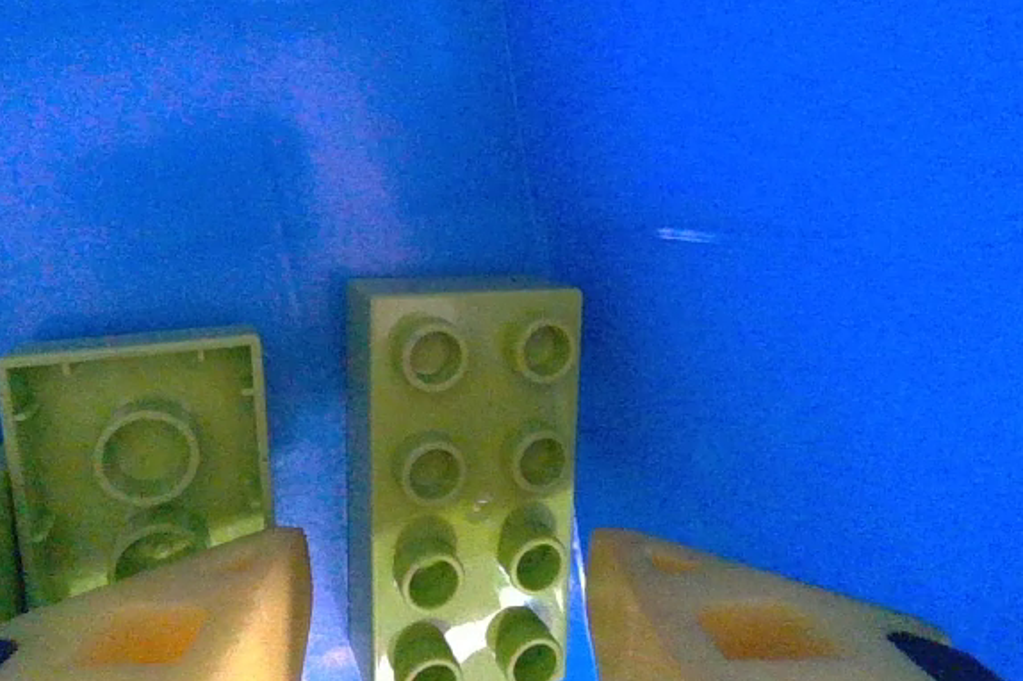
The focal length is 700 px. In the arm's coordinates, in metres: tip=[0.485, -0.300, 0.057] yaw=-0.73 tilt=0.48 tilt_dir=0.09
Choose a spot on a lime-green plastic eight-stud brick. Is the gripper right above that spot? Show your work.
Lime-green plastic eight-stud brick: pixel (462, 480)
Going straight down, the gripper lands at: (433, 547)
Offset right in the image ≈ 0.005 m
Offset up in the image ≈ 0.010 m
Image right, in the arm's axes = (cos(yaw), sin(yaw)) = (cos(-0.73), sin(-0.73)) = (0.745, -0.667)
Image up, in the arm's axes = (-sin(yaw), cos(yaw)) = (0.667, 0.745)
Move = offset right × image right + offset up × image up = 0.005 × (0.745, -0.667) + 0.010 × (0.667, 0.745) = (0.010, 0.004) m
Goal = tip + move = (0.485, -0.300) + (0.010, 0.004) = (0.495, -0.296) m
Length of the move = √(0.010² + 0.004²) = 0.011 m
Lined up (within 0.02 m)? 0.011 < 0.02, so yes
